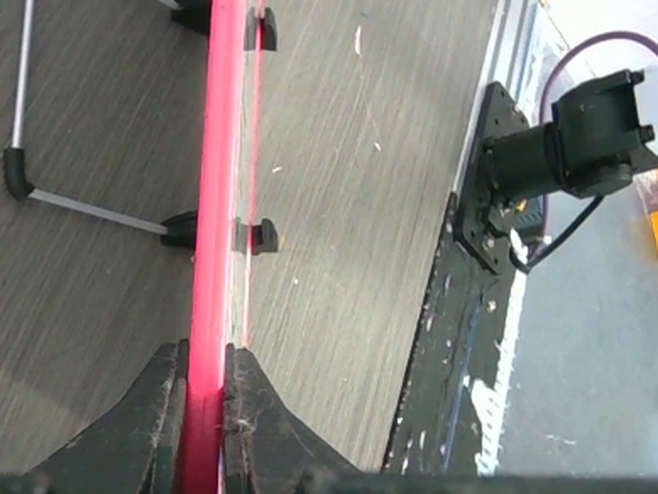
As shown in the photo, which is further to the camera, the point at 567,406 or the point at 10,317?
the point at 567,406

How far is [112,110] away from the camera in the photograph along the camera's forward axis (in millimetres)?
407

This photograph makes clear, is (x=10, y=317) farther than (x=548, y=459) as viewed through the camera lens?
No

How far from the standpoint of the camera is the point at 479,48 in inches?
30.52

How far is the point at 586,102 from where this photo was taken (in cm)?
64.1

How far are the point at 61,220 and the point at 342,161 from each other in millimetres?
249

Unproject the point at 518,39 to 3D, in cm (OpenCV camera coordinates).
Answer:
(20.2, -22.6, 84.8)

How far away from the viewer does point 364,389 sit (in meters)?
0.525

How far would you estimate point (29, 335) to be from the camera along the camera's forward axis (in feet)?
1.113

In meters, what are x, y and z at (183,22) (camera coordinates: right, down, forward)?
(-0.093, -0.143, 0.462)

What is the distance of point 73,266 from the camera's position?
0.366 m

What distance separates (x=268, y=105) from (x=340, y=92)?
88 mm

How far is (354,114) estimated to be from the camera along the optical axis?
0.585 metres

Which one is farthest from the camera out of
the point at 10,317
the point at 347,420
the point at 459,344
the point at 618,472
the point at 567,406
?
the point at 618,472

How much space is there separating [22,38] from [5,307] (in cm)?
14.5

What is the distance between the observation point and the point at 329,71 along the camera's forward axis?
1.875ft

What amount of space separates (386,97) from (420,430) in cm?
27.1

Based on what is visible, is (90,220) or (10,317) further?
(90,220)

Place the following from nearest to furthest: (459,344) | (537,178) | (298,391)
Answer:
(298,391)
(459,344)
(537,178)

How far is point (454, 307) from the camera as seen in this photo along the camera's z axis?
635mm

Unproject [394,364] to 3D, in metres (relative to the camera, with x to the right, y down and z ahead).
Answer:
(0.047, 0.088, 0.558)

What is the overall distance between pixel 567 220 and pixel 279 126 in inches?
17.46

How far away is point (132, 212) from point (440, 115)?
0.367 m
